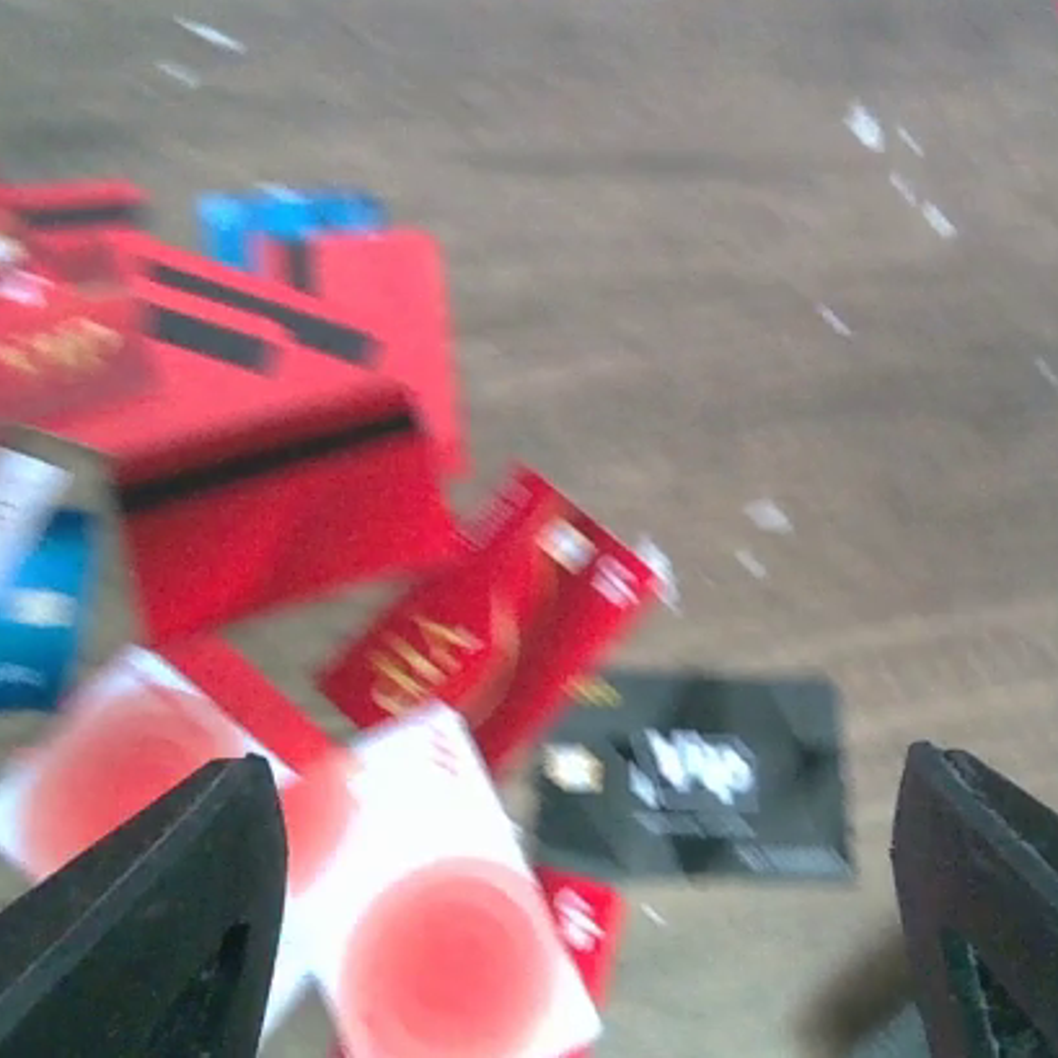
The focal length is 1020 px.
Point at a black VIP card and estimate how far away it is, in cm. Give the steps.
Position in the image: (673, 774)
Edges: (539, 772), (844, 776)
Apparent span = sqrt((844 - 539)**2 + (776 - 772)**2) = 305 px
True span ~ 8.3 cm
Depth = focal length * true span / apparent span = 1020 * 8.3 / 305 = 27.8 cm
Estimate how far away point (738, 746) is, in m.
0.274
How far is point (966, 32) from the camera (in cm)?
40.3
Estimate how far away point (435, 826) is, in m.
0.253
